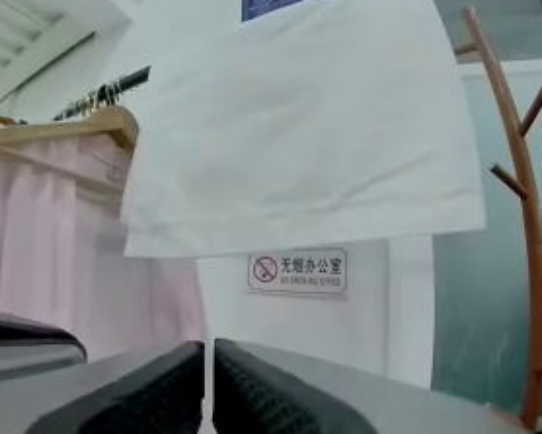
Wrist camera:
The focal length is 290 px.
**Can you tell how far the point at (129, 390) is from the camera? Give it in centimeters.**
~6.7 cm

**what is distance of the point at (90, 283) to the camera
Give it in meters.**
~0.368 m

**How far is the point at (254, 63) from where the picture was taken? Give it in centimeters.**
~34.3 cm

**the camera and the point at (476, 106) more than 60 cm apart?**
Yes

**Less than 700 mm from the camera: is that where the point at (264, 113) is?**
Yes

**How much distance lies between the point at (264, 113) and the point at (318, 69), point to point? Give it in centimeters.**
~7.9 cm

